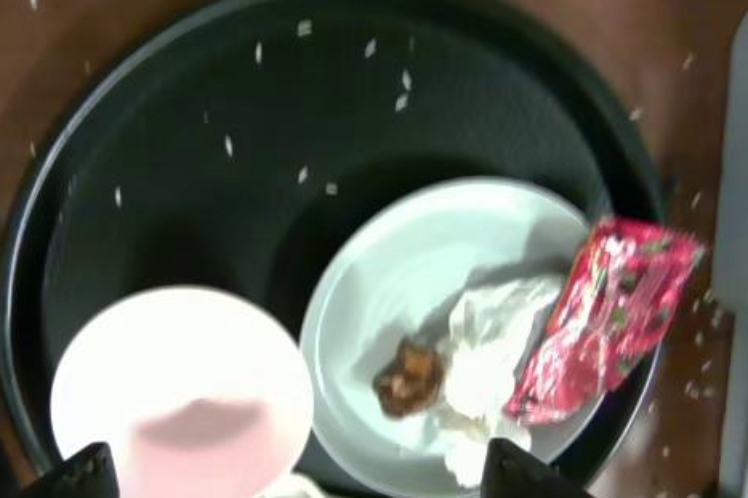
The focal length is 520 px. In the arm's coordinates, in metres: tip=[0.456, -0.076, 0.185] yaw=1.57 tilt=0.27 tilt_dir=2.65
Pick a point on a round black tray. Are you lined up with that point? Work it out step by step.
Round black tray: at (218, 224)
Spot straight below the gripper: (257, 270)
Gap right in the picture ≈ -0.019 m
Gap up in the picture ≈ 0.024 m
Picture right, in the arm's axes = (cos(yaw), sin(yaw)) = (cos(1.57), sin(1.57)) = (0.001, 1.000)
Picture up, in the arm's axes = (-sin(yaw), cos(yaw)) = (-1.000, 0.001)
Move = gap right × picture right + gap up × picture up = -0.019 × (0.001, 1.000) + 0.024 × (-1.000, 0.001) = (-0.024, -0.019) m
Target = tip + move = (0.456, -0.076) + (-0.024, -0.019) = (0.432, -0.095) m
Distance to move = √((-0.024)² + (-0.019)²) = 0.031 m
Lined up (within 0.02 m)? 0.031 ≥ 0.02, so no
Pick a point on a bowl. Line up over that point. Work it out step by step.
Bowl: at (183, 377)
Spot straight below the gripper: (257, 270)
Gap right in the picture ≈ -0.040 m
Gap up in the picture ≈ -0.054 m
Picture right, in the arm's axes = (cos(yaw), sin(yaw)) = (cos(1.57), sin(1.57)) = (0.001, 1.000)
Picture up, in the arm's axes = (-sin(yaw), cos(yaw)) = (-1.000, 0.001)
Move = gap right × picture right + gap up × picture up = -0.040 × (0.001, 1.000) + (-0.054) × (-1.000, 0.001) = (0.054, -0.040) m
Target = tip + move = (0.456, -0.076) + (0.054, -0.040) = (0.510, -0.116) m
Distance to move = √(0.054² + (-0.040)²) = 0.067 m
Lined up to begin with (within 0.02 m)? 0.067 ≥ 0.02, so no
